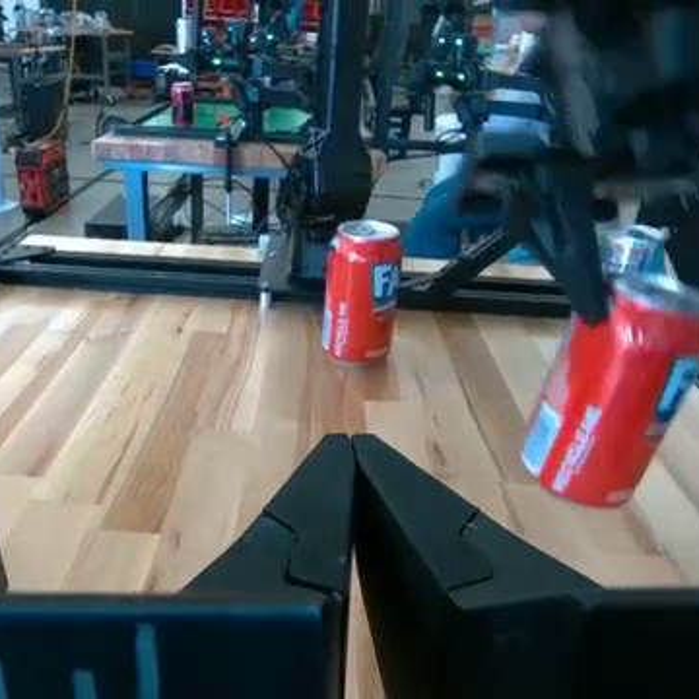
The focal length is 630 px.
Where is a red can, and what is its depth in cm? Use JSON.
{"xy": [630, 360], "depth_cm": 30.2}
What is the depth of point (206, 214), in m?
2.753
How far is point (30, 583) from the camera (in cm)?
34.5
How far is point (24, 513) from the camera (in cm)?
39.3
